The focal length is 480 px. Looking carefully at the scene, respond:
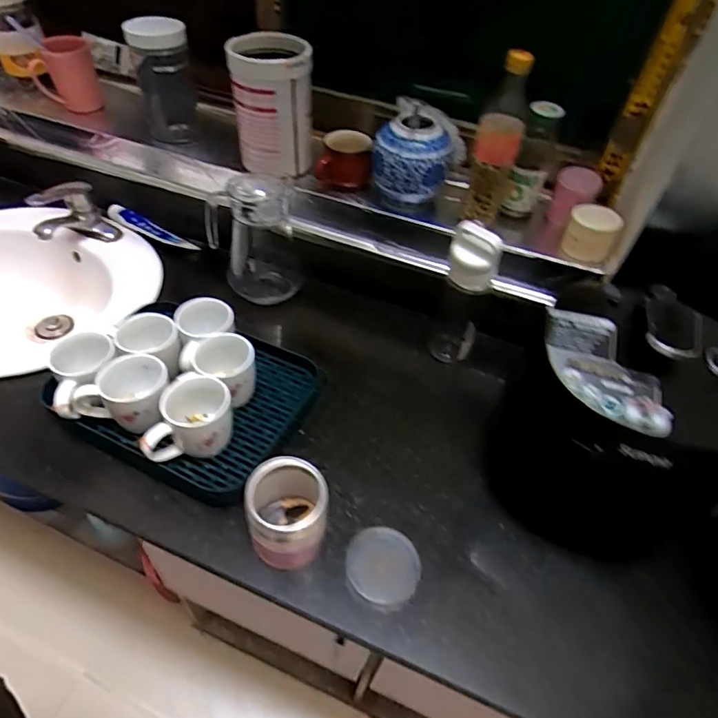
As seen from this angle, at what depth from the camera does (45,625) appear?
3.482 feet

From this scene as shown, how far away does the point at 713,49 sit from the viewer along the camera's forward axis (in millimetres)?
576

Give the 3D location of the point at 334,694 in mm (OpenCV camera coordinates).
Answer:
(-52, 719, 1025)

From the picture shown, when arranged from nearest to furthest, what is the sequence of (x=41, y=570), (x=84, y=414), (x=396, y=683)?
(x=84, y=414) < (x=396, y=683) < (x=41, y=570)

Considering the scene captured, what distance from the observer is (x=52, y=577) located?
1.138 m

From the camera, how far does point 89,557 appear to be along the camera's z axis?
1.186m

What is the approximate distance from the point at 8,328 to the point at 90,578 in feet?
2.061

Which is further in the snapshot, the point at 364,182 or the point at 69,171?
the point at 69,171

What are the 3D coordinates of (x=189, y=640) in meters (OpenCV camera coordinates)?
(-0.386, 0.640, 1.087)

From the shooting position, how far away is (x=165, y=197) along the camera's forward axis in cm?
92.0

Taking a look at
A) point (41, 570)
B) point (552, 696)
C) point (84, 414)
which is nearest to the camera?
point (552, 696)

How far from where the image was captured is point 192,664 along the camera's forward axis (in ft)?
3.469

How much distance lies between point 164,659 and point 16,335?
75.5 cm

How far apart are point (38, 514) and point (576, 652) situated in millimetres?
1296

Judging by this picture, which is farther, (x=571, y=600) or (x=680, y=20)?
(x=680, y=20)

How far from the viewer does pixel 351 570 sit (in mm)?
545

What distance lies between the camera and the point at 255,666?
1065 mm

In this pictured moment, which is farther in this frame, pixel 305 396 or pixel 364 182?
pixel 364 182

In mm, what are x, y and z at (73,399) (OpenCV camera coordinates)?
(-356, 51, 595)

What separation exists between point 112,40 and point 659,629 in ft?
4.407

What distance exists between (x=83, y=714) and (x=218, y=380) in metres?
0.853

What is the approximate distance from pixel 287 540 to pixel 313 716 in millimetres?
774

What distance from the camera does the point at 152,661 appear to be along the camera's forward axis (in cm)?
105.1
